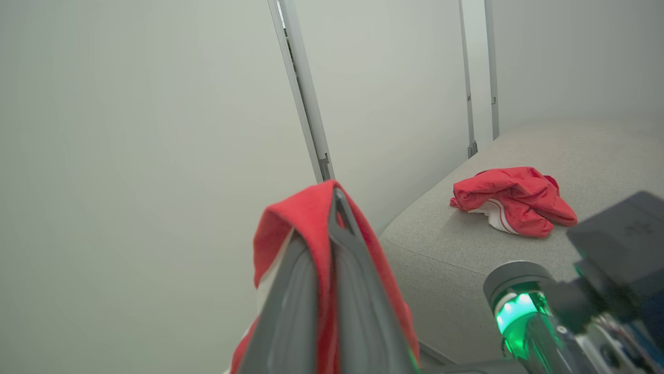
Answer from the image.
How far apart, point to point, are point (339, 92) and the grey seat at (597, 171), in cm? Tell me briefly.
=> It's about 68.6 centimeters.
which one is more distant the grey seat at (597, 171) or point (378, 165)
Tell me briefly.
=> Point (378, 165) is further.
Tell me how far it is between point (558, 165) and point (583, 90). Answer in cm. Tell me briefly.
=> Looks like 76.0 centimeters.
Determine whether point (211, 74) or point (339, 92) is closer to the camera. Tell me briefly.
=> The nearer one is point (211, 74).
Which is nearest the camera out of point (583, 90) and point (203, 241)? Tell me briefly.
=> Pretty sure it's point (203, 241).
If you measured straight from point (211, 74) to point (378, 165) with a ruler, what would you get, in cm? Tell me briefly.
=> Looks like 63.9 centimeters.
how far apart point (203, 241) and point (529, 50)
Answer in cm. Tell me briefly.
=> Straight line: 154.1 centimeters.
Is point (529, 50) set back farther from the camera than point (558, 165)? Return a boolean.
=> True
